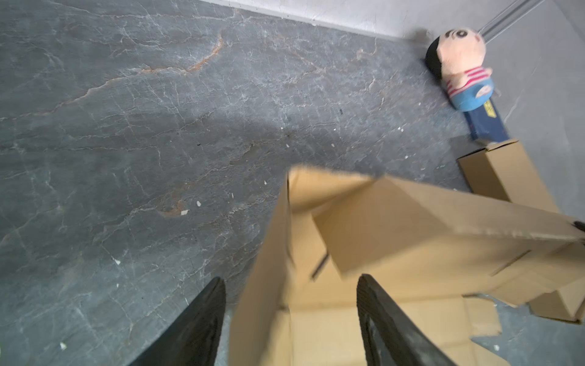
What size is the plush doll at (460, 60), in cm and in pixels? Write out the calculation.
Physical size ≈ 16.3 cm
Endpoints: (443, 34), (487, 100)
Size in pixels = √((487 − 443)² + (100 − 34)²) = 79 px
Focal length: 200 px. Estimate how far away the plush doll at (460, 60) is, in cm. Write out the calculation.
Distance from the camera = focal length × physical size ÷ size in pixels = 200 × 16.3 ÷ 79 = 41.3 cm
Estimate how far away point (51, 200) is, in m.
0.16
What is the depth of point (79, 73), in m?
0.20
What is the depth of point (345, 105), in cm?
33.5
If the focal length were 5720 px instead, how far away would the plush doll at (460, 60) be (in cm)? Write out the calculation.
Distance from the camera = focal length × physical size ÷ size in pixels = 5720 × 16.3 ÷ 79 = 1180.2 cm
